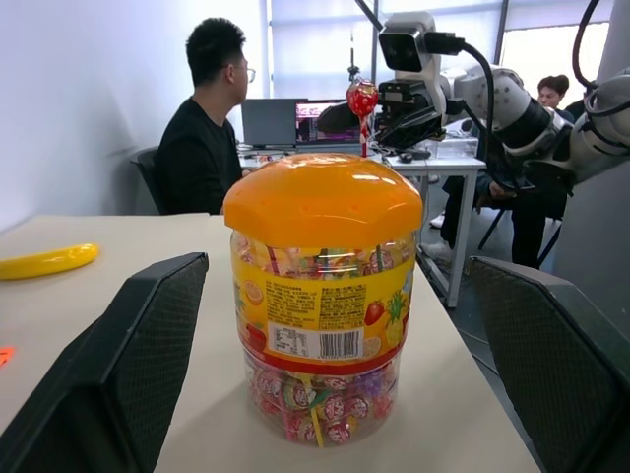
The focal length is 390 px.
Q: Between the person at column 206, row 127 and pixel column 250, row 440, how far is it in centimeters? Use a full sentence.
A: The distance of pixel column 250, row 440 from the person at column 206, row 127 is about 100.2 centimeters.
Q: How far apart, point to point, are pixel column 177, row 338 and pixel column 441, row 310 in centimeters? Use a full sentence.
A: As the crow flies, pixel column 177, row 338 to pixel column 441, row 310 is 43.7 centimeters.
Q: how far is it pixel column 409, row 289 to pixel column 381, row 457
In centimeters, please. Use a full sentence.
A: Going straight from pixel column 409, row 289 to pixel column 381, row 457 covers 13.6 centimeters.
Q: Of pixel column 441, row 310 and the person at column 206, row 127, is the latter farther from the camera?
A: yes
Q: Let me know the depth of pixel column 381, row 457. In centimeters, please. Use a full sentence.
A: The camera is separated from pixel column 381, row 457 by 29.1 centimeters.
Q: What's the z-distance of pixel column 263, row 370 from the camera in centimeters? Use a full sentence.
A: The distance from the camera to pixel column 263, row 370 is 27.4 centimeters.
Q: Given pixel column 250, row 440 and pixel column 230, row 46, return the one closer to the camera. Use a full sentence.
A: Of the two, pixel column 250, row 440 and pixel column 230, row 46, the one nearest the camera is pixel column 250, row 440.
